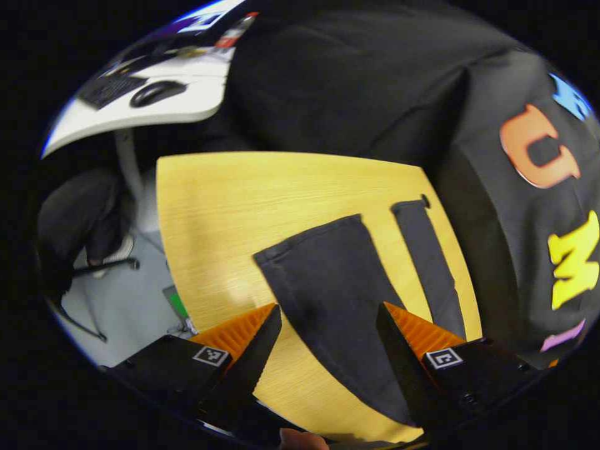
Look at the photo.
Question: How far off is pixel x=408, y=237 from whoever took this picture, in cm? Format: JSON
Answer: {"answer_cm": 38.6}

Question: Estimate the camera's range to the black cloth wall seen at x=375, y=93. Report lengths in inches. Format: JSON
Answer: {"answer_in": 21.6}

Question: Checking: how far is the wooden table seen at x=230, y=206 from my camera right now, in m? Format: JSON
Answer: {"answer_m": 0.235}

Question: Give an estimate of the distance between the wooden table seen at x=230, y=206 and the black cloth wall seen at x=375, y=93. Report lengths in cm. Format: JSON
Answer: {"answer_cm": 70.0}

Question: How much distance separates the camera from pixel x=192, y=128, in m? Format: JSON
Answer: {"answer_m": 0.584}

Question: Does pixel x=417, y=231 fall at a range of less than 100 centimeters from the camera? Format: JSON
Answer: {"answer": true}

